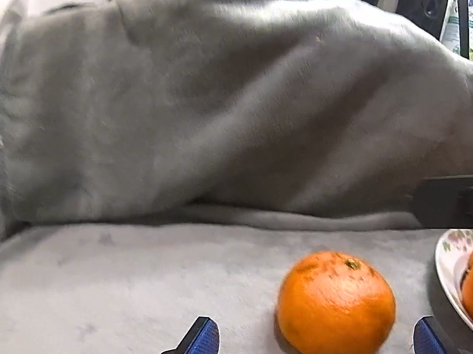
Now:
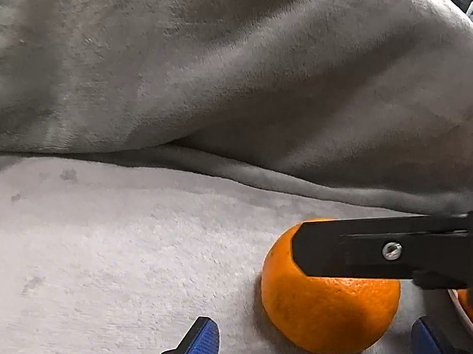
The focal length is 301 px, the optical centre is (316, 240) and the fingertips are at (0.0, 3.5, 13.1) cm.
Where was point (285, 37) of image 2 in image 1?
[268, 99]
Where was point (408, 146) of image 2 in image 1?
[400, 169]
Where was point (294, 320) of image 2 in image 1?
[303, 338]
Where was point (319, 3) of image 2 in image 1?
[291, 61]
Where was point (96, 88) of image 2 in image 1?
[116, 163]
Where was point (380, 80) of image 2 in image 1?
[362, 117]
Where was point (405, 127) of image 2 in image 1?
[393, 153]
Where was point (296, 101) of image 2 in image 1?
[291, 150]
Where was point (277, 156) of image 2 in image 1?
[285, 199]
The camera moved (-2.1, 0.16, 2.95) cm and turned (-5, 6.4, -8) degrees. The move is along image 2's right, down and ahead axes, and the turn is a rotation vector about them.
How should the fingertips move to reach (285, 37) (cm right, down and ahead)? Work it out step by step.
In image 1: (268, 99)
Lens distortion: too large to triangulate
Estimated depth ≈ 15.3 cm
Right of the camera ≈ -1.9 cm
Down from the camera ≈ -12.4 cm
Offset = (right, down, depth) − fingertips = (-1.9, -12.4, 15.3) − (0.0, 3.5, 13.1) = (-1.9, -15.9, 2.2) cm
Between the fingers? no
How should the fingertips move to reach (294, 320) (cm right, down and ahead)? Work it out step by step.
In image 1: (303, 338)
Lens distortion: small
Corrected for the turn = (303, 338) rotated by (5, -6.4, 8) degrees = (258, 306)
Disparity in x = 258 − 294 = -36 px
Pixels from centre = 258 − 316 = -58 px
Depth = (focal length × move right − pixels from centre × move ahead) ÷ disparity = (301 × (-2.1) − (-58) × 2.95) ÷ (-36) = (-632.1 − (-171.1)) ÷ (-36) = -461 ÷ (-36) = 12.8 cm
Right of the camera = (x − centre x) × depth ÷ focal length = (294 − 316) × 12.8 ÷ 301 = -0.9 cm
Down from the camera = (y − centre y) × depth ÷ focal length = (320 − 240) × 12.8 ÷ 301 = 3.4 cm
Offset = (right, down, depth) − fingertips = (-0.9, 3.4, 12.8) − (0.0, 3.5, 13.1) = (-0.9, -0.1, -0.3) cm
Between the fingers? yes
